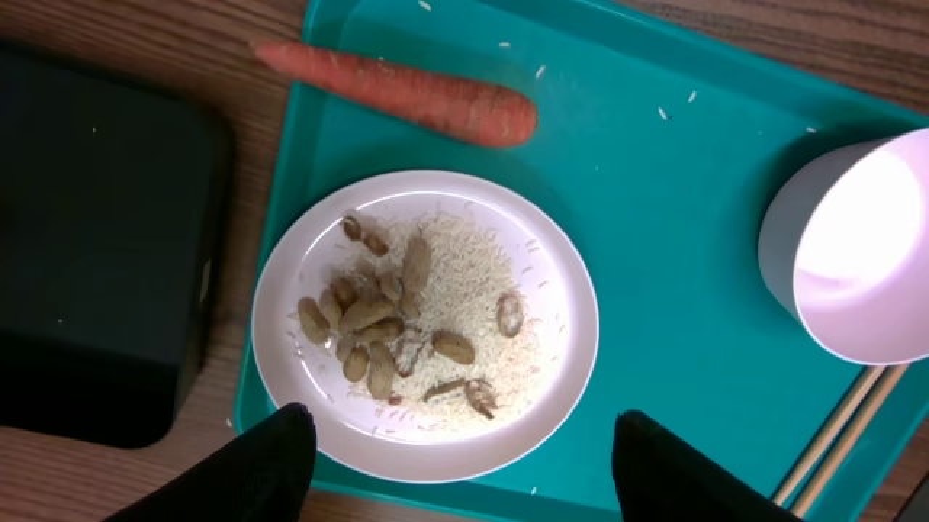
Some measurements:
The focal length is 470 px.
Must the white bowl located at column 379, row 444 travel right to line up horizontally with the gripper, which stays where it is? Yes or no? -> Yes.
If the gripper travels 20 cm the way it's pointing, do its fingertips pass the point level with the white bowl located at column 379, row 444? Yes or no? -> Yes.
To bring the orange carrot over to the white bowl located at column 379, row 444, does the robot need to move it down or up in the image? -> Down.
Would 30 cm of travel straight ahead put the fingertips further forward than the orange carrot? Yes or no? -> Yes.
